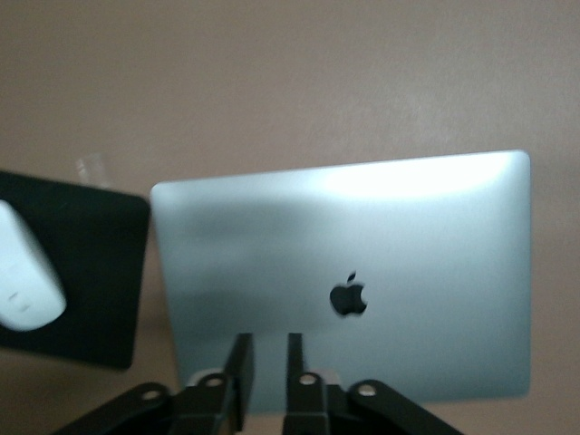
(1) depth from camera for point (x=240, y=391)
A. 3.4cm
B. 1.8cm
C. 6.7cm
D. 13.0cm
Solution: D.
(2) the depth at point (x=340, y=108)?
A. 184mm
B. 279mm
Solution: B.
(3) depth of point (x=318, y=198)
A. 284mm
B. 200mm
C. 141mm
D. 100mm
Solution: A.
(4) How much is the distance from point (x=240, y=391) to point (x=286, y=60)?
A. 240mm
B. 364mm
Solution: A.
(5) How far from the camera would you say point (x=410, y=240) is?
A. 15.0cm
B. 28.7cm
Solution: B.
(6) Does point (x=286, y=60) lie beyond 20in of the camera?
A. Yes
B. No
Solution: B.
